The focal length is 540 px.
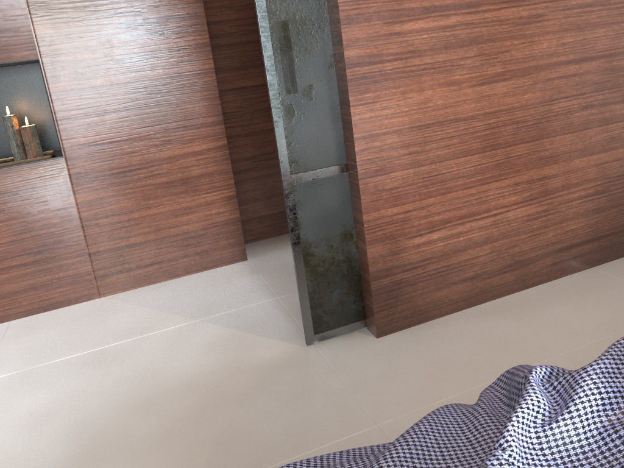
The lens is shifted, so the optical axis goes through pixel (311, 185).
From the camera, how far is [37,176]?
275cm

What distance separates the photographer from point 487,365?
1904 millimetres

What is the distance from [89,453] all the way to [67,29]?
1.96 meters

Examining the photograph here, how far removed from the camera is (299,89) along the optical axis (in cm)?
198

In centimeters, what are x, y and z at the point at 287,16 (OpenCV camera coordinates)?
(-9, -60, 191)

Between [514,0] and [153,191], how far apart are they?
6.62 feet

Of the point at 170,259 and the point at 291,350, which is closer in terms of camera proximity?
the point at 291,350

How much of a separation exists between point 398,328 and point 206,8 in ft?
7.00

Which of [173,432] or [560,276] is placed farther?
[560,276]

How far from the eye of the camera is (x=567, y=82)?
2.29 meters

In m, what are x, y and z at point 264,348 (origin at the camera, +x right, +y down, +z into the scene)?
(-0.20, 0.67, 2.22)

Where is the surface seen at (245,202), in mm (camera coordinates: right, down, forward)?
(-431, 107, 3474)

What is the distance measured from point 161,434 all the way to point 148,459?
4.4 inches

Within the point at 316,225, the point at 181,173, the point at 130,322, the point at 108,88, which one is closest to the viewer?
the point at 316,225

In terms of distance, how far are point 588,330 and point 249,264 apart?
5.93 ft

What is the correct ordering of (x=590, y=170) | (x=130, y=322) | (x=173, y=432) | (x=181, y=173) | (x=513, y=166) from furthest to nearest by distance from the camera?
(x=181, y=173), (x=130, y=322), (x=590, y=170), (x=513, y=166), (x=173, y=432)

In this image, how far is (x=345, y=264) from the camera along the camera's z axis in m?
2.17

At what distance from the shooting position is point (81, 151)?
280cm

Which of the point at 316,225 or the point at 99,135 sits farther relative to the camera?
the point at 99,135

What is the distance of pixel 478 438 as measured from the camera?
93cm

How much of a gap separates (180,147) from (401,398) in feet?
5.95

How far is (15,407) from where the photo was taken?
205 centimetres

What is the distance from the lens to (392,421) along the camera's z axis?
169cm
